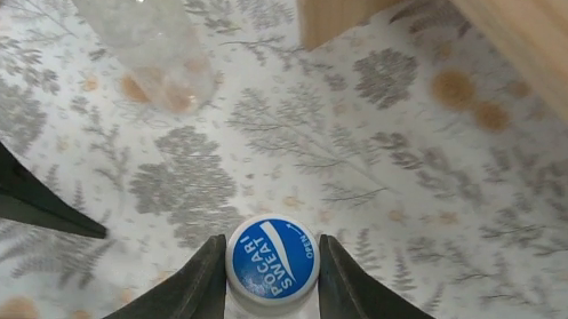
Camera distance of the blue bottle cap? [inches]

~5.1 in

I'd like to know the width of the blue bottle cap. [inches]

~1.0 in

